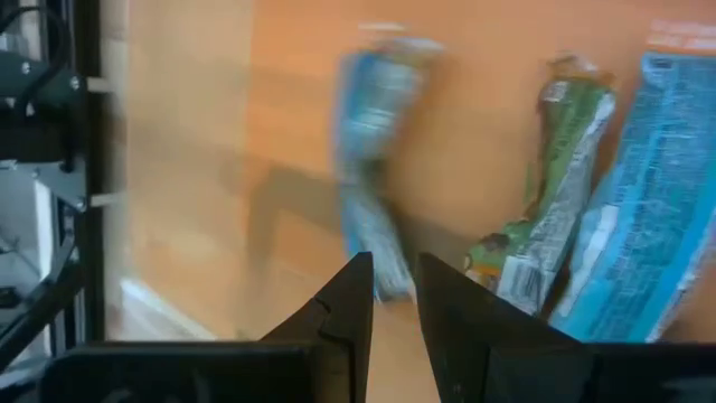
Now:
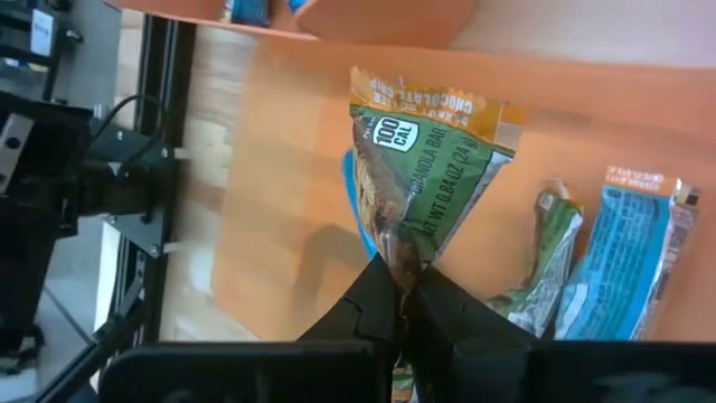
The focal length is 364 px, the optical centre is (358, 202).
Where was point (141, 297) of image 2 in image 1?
[74, 258]
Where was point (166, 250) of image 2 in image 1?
[95, 203]
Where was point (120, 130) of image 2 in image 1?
[25, 61]
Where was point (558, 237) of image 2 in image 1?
[577, 137]
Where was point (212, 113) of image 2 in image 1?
[128, 31]
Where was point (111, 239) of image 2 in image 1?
[43, 197]
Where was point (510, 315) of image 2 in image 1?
[508, 259]
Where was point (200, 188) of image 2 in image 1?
[128, 128]
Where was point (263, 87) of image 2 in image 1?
out of view
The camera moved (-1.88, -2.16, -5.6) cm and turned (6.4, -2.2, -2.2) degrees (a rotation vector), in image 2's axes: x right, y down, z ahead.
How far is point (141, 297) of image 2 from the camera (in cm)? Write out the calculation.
Match in image 1: (74, 258)
Lens distortion: small
With the camera's turn undone = (74, 258) rotated by (-6.4, 2.2, 2.2) degrees = (87, 288)
Shift in x = 87 - 141 = -54 px
Pixels from centre = 87 - 358 = -271 px
Depth = (focal length * move right - pixels from centre * move ahead) / shift = (364 * (-1.88) - (-271) * (-5.6)) / (-54) = (-684.32 - 1517.6) / (-54) = -2201.92 / (-54) = 40.8 cm
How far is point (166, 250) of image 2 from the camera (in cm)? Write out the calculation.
Match in image 1: (95, 203)
Lens distortion: small
With the camera's turn undone = (95, 203) rotated by (-6.4, 2.2, 2.2) degrees = (114, 234)
Shift in x = 114 - 166 = -52 px
Pixels from centre = 114 - 358 = -244 px
Depth = (focal length * move right - pixels from centre * move ahead) / shift = (364 * (-1.88) - (-244) * (-5.6)) / (-52) = (-684.32 - 1366.4) / (-52) = -2050.72 / (-52) = 39.4 cm
